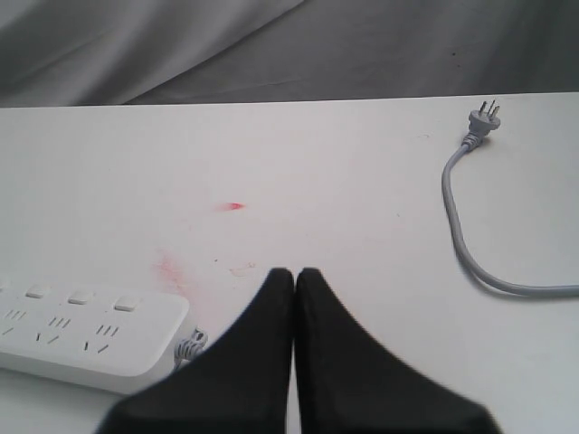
The camera sees the power strip at a depth of 31 cm.
Depth aside, aligning with the power strip needs a move of 13 cm to the left and 13 cm down.
